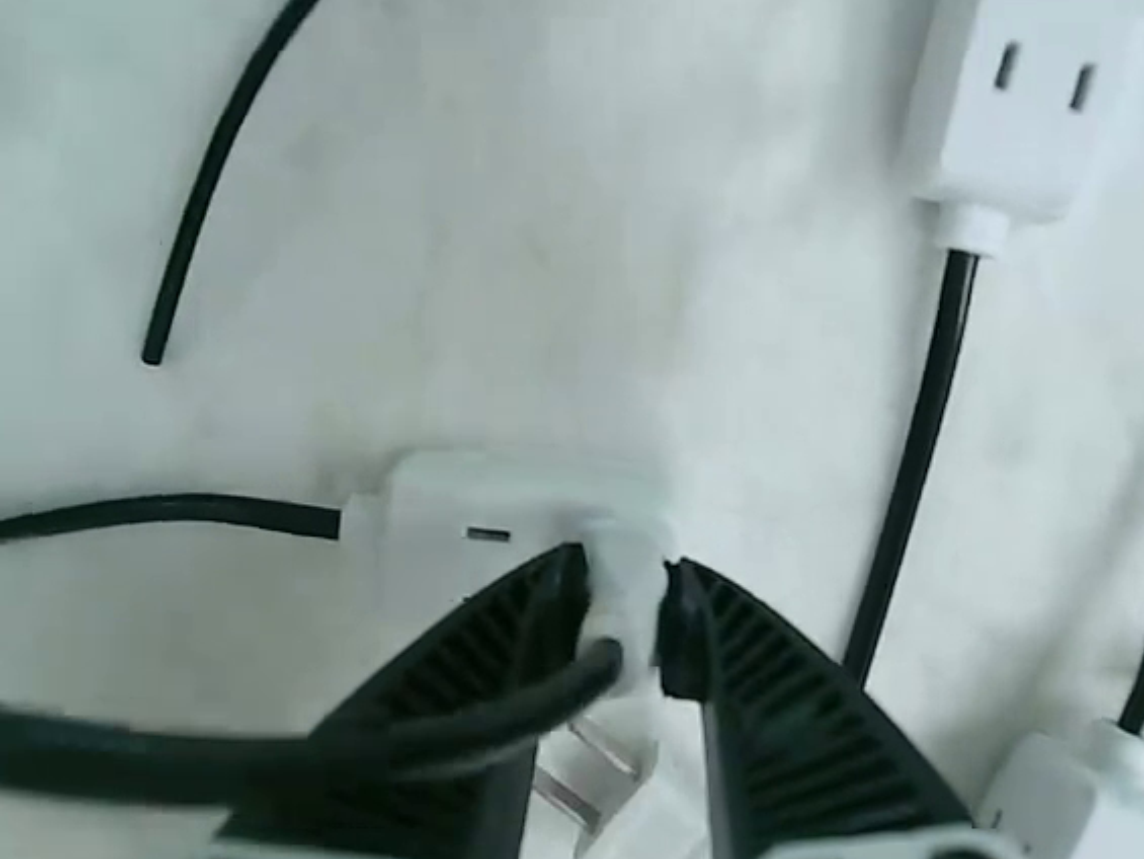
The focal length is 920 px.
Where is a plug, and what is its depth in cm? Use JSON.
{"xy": [1082, 811], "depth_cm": 14.1}
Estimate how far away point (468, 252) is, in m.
0.154
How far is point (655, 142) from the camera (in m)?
0.150
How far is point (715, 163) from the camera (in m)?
0.150
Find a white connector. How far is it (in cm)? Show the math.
Position in the image: (1023, 71)
Opposite edges: (916, 83), (1108, 131)
Size in the image = √((1108 - 916)² + (131 - 83)²) = 198 px
True size ≈ 2.8 cm
Distance = focal length · true size / size in the image = 920 · 2.8 / 198 = 13.0 cm
